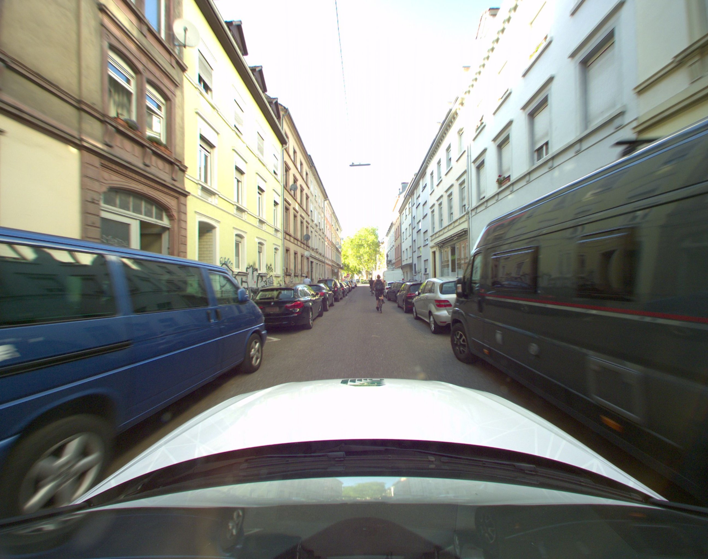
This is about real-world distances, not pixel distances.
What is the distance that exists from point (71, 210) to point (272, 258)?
1212cm

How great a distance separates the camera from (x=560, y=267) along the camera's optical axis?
7.75 ft

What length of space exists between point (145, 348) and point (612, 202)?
3.89 metres

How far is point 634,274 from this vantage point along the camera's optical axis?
1.68 m

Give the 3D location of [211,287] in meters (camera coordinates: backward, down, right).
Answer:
(-3.57, 0.12, -1.98)

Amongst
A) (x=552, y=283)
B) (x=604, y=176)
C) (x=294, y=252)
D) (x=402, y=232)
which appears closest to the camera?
(x=604, y=176)

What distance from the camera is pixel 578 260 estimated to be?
219 centimetres

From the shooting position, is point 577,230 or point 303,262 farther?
point 303,262

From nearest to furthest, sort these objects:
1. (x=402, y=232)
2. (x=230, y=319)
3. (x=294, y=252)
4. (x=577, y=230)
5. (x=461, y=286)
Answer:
(x=577, y=230), (x=230, y=319), (x=461, y=286), (x=294, y=252), (x=402, y=232)

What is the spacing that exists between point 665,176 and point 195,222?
11210 mm

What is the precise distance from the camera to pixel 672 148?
5.06ft

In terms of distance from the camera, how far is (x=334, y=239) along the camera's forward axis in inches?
2171

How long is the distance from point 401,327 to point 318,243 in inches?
1123

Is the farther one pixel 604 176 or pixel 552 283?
pixel 552 283

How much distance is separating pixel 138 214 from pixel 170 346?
22.8 feet

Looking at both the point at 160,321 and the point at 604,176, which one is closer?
the point at 604,176

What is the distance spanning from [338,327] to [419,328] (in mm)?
2556

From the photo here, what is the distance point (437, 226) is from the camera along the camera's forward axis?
20707 mm

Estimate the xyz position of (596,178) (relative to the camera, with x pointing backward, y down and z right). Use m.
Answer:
(-2.04, -0.75, 1.83)

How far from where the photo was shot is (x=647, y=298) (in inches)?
63.7

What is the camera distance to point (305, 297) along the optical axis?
8.34 m

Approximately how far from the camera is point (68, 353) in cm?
175

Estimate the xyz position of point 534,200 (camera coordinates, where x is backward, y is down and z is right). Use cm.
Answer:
(-284, -82, 188)
